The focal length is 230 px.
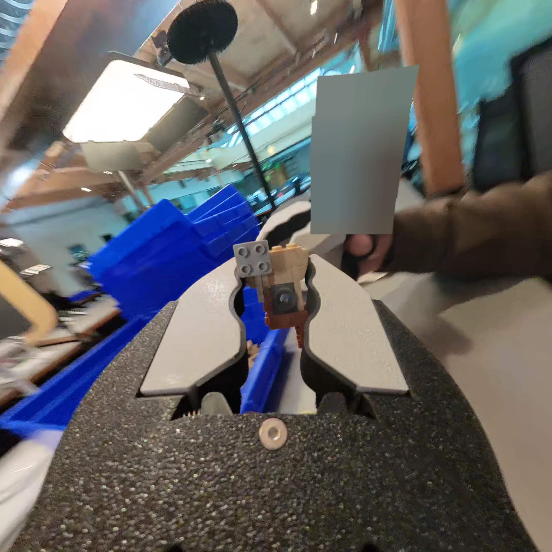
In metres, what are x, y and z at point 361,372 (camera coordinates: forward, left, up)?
(0.066, -0.024, -0.028)

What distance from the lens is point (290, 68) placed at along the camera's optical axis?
493.3cm

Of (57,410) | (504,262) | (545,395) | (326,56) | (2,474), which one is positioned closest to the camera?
(545,395)

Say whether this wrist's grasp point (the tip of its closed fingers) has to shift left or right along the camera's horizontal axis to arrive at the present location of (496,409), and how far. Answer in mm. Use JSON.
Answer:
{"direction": "right", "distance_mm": 172}

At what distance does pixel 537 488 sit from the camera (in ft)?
0.45

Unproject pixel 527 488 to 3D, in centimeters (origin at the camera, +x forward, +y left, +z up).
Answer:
(14.0, -15.2, -12.8)

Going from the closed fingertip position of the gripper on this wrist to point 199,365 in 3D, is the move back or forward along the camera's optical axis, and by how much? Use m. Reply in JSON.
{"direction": "back", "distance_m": 0.076}

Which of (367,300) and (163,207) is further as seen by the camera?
(163,207)

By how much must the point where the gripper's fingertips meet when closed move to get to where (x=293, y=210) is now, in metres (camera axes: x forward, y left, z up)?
(0.075, -0.017, 0.053)

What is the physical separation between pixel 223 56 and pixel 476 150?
4765mm

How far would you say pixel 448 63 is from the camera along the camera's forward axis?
1154 millimetres

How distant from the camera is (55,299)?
8.783ft

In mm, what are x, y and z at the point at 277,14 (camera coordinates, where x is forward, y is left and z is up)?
(3763, -21, 4243)

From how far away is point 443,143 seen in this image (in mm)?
1289

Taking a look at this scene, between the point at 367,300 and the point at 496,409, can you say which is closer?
the point at 367,300

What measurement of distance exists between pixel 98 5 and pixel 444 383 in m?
2.96

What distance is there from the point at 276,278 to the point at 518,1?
4.77 m

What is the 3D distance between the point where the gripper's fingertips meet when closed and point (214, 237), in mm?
275

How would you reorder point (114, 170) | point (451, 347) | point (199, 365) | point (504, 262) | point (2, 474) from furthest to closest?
point (114, 170) → point (2, 474) → point (504, 262) → point (451, 347) → point (199, 365)

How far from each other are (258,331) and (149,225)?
0.24m

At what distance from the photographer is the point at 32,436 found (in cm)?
25.5

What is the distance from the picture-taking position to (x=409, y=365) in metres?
0.07

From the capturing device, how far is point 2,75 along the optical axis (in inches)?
83.44

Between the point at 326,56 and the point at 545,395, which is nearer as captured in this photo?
the point at 545,395

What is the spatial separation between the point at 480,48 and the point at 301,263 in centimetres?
506.2

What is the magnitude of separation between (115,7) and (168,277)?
2539 millimetres

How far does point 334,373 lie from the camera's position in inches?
2.59
